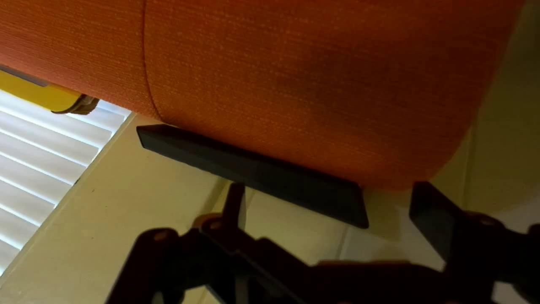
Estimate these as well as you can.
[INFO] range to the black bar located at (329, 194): 22 cm
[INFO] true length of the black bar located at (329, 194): 18 cm
